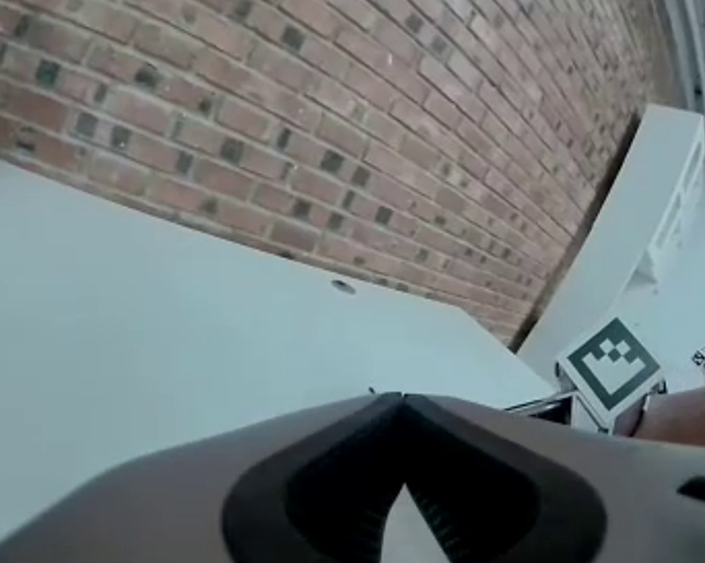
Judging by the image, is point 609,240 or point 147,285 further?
point 609,240

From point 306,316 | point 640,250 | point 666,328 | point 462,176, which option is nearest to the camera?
point 306,316

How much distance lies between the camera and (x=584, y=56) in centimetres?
72.2

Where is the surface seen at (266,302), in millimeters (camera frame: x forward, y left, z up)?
(500, 137, -34)

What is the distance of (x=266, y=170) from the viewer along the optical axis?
23.41 inches

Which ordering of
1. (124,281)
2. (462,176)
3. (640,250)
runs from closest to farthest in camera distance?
1. (124,281)
2. (462,176)
3. (640,250)

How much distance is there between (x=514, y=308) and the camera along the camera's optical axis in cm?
122.3

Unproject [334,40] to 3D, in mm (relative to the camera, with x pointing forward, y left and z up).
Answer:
(504, 47, 464)

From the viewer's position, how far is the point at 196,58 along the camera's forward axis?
443 mm

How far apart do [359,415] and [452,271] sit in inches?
35.80

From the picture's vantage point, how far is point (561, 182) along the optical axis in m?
0.974

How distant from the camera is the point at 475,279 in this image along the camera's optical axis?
1012 mm

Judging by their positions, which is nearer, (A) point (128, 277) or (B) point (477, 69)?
(A) point (128, 277)

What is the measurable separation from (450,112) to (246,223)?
21.54 inches

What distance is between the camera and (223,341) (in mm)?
372

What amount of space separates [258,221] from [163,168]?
21.2 cm

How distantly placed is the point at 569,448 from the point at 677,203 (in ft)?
5.519

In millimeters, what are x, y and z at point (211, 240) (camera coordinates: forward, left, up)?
(593, 277, 76)

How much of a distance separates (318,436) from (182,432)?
0.735 ft

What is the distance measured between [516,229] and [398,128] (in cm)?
60.5

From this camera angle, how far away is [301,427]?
8.9 cm

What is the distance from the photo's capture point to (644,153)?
0.920m

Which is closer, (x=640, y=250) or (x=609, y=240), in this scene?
(x=640, y=250)
